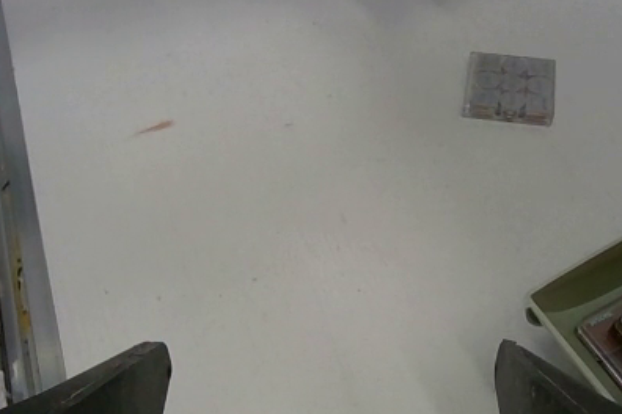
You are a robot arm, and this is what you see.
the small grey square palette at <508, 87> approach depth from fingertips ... 35.5 centimeters.
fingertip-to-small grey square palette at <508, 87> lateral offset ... Right 12.4 centimeters.
